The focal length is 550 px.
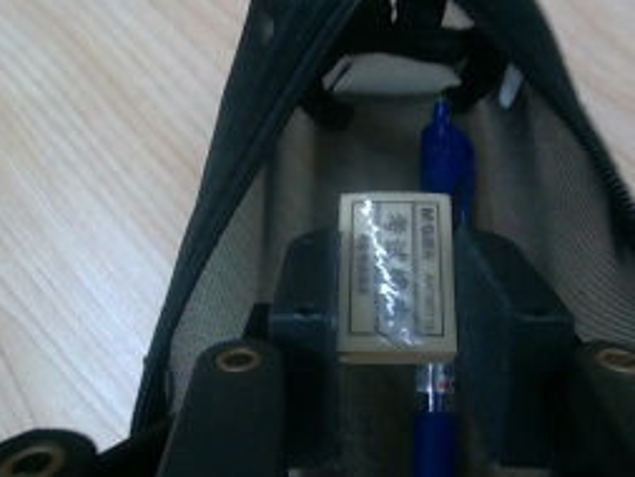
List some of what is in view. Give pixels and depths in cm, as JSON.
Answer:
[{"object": "blue pen", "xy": [440, 156], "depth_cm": 16.7}, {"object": "open black pencil case", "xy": [227, 202], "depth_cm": 10.0}, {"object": "small white eraser", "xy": [395, 279], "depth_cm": 10.7}]

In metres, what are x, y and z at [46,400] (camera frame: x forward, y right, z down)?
(0.171, -0.084, 0.050)

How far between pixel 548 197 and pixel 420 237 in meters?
0.074

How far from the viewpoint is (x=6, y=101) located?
0.669ft

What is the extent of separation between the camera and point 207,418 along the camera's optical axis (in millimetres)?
61

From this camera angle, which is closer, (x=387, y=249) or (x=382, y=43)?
(x=387, y=249)

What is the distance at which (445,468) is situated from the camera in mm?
143

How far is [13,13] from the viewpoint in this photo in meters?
0.215

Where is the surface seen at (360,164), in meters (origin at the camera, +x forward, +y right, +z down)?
(0.177, 0.014, -0.024)

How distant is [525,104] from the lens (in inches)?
6.53

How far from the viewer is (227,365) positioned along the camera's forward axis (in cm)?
7.1

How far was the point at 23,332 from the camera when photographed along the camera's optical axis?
178mm

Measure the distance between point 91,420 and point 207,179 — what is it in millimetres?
102

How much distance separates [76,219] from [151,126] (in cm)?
4.0

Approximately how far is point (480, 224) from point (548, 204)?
0.071 feet

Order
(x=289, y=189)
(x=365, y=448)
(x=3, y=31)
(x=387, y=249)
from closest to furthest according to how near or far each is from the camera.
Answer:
(x=387, y=249), (x=365, y=448), (x=289, y=189), (x=3, y=31)

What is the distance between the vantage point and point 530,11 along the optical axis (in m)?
0.116

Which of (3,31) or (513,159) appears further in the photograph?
(3,31)
